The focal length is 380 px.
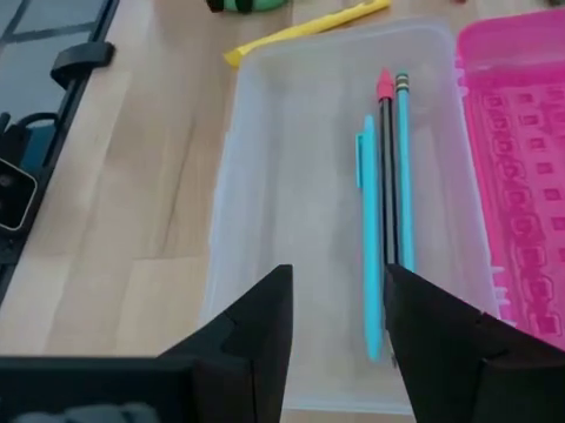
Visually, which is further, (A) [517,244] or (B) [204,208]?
(B) [204,208]

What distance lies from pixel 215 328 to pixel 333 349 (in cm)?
13.8

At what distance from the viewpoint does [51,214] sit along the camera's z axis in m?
0.283

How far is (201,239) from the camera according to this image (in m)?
0.241

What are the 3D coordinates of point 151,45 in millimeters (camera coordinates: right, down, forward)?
(-117, -148, 345)

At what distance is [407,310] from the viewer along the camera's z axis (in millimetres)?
85

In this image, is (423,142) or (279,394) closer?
(279,394)

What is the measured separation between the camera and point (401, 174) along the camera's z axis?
21.4 centimetres

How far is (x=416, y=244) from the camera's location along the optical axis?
0.203 m

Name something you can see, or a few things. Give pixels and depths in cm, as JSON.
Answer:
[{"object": "teal pen", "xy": [369, 236], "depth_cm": 20.9}, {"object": "teal pencil", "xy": [404, 166], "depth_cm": 21.5}]

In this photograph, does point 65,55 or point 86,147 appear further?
point 65,55

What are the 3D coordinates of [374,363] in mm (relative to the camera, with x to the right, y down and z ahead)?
(45, 74, 182)

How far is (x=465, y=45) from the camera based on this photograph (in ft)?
0.747

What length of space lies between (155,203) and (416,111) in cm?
18.2

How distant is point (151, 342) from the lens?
0.219 m

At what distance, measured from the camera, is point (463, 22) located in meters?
0.268

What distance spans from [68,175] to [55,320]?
0.366 ft

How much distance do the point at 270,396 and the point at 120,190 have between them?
239 mm
